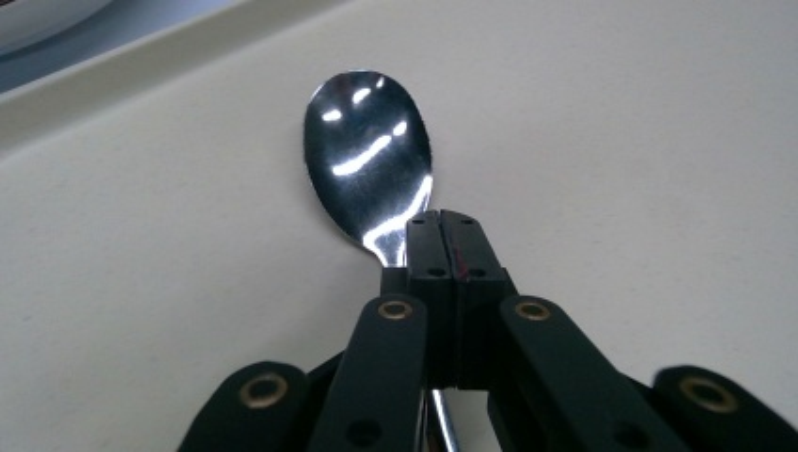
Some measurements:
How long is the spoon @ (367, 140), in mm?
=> It measures roughly 44 millimeters.
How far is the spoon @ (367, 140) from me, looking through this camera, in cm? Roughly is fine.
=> Looks like 10 centimeters.
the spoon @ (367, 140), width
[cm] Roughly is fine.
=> I'd say 3 centimeters.
